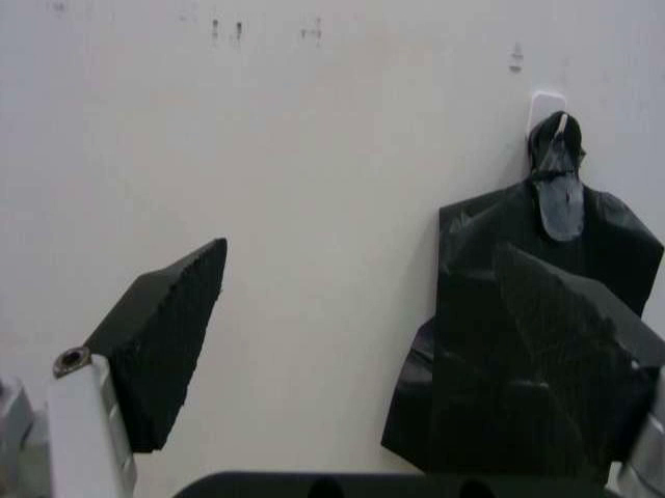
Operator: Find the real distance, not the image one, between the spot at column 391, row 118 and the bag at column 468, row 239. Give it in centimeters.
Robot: 15.5 cm
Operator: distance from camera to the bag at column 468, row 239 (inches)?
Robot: 17.1 in
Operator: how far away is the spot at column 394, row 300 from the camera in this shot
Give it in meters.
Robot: 0.467 m
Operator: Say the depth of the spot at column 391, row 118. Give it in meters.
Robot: 0.447 m
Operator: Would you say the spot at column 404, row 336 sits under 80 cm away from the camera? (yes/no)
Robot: yes
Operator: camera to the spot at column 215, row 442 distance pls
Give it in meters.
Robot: 0.467 m
